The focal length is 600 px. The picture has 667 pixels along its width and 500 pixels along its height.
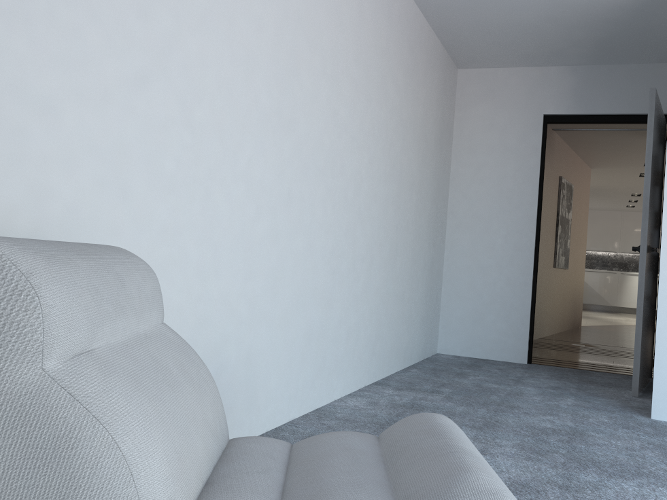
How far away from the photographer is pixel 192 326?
2.05m

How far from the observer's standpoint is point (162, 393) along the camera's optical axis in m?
1.02

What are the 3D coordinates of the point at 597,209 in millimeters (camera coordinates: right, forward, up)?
(6523, 14172, 1001)

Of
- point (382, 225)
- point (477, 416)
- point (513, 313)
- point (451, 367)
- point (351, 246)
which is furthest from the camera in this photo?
point (513, 313)

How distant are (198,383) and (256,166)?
126 centimetres

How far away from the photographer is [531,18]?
3968mm

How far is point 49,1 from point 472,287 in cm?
409

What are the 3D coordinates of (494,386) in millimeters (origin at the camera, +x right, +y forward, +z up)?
(1031, 3761, -880)

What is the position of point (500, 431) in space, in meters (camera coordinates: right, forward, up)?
(0.77, 2.72, -0.84)

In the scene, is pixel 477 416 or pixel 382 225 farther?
pixel 382 225

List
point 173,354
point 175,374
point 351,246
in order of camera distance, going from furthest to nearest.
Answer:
1. point 351,246
2. point 173,354
3. point 175,374

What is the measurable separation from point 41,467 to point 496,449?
199 cm

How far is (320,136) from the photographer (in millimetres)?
2811

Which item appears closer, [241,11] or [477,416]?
[241,11]

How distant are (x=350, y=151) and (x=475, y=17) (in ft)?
5.57

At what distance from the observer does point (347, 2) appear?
2.98m

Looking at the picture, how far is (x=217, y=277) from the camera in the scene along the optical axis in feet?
7.08

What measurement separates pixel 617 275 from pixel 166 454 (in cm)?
1466

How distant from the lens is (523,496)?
1925mm

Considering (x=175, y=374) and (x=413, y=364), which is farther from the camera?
(x=413, y=364)

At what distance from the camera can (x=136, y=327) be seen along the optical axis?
1155 mm

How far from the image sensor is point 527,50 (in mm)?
4547

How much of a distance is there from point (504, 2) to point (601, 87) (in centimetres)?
141
